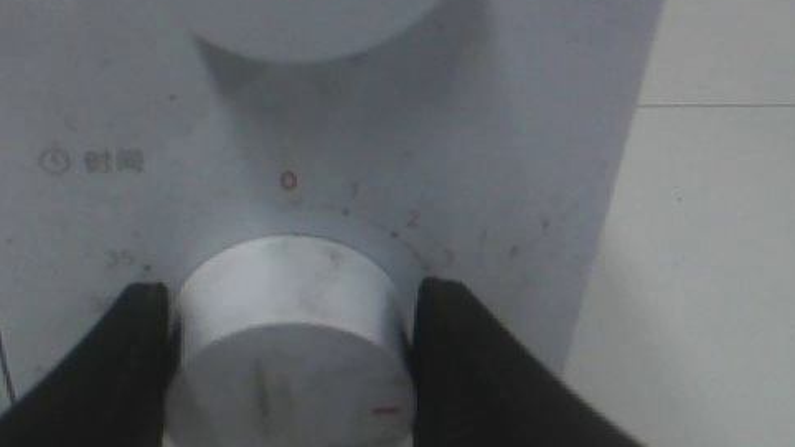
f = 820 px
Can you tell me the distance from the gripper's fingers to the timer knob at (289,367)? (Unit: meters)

0.008 m.

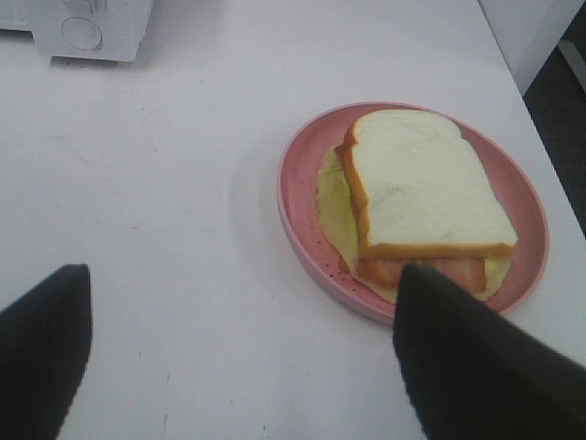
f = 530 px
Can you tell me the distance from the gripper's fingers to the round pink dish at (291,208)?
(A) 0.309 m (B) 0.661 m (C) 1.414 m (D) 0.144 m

(A)

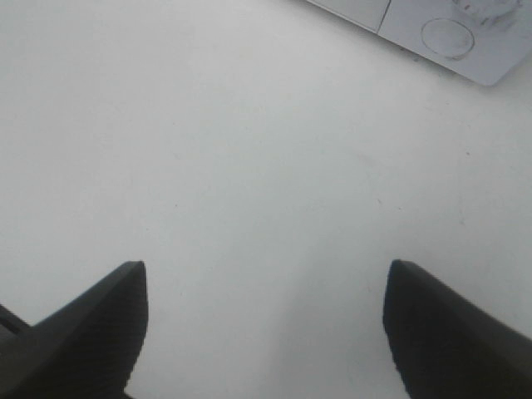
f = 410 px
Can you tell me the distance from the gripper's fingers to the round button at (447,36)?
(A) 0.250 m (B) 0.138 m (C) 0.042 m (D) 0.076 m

(A)

